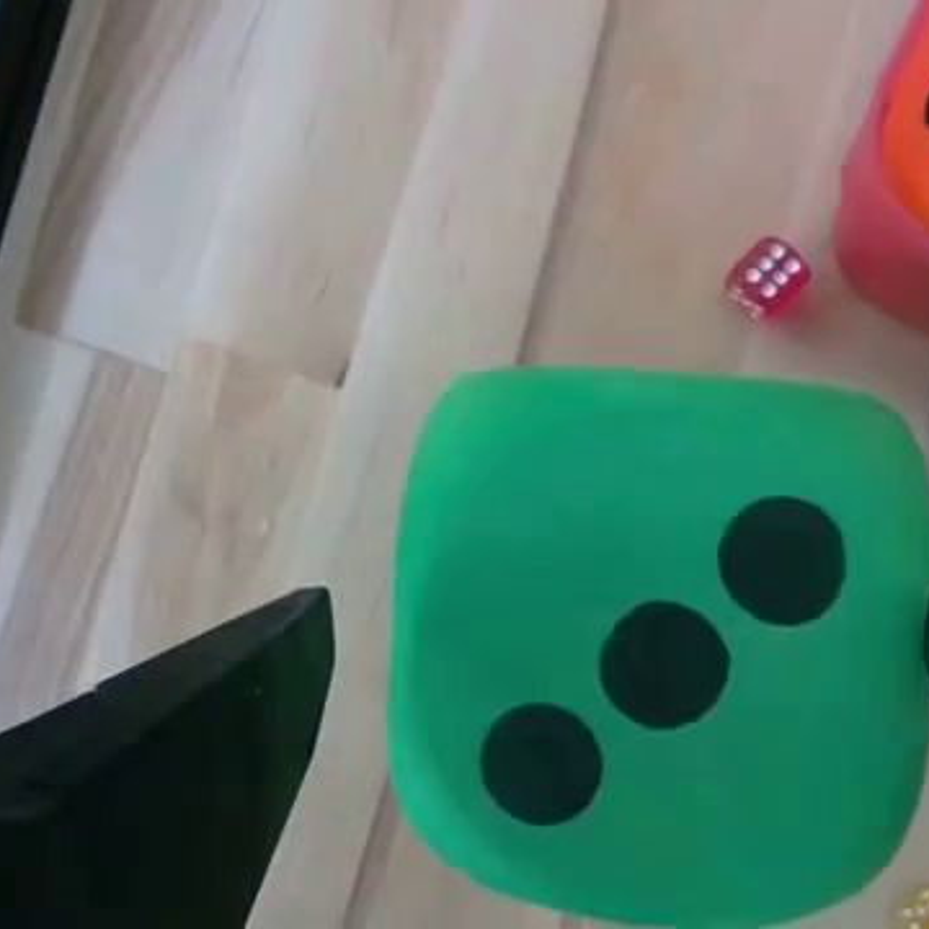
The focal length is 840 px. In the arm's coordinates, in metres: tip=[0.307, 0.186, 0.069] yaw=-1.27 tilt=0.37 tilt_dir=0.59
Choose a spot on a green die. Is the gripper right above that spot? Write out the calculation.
Green die: pixel (669, 527)
Where the gripper would land: (636, 614)
Gap right in the picture ≈ 0.005 m
Gap up in the picture ≈ 0.011 m
Picture right, in the arm's axes = (cos(yaw), sin(yaw)) = (cos(-1.27), sin(-1.27)) = (0.296, -0.955)
Picture up, in the arm's axes = (-sin(yaw), cos(yaw)) = (0.955, 0.296)
Move = gap right × picture right + gap up × picture up = 0.005 × (0.296, -0.955) + 0.011 × (0.955, 0.296) = (0.012, -0.002) m
Target = tip + move = (0.307, 0.186) + (0.012, -0.002) = (0.319, 0.184) m
Distance to move = √(0.012² + (-0.002)²) = 0.012 m
Lined up (within 0.02 m)? 0.012 < 0.02, so yes
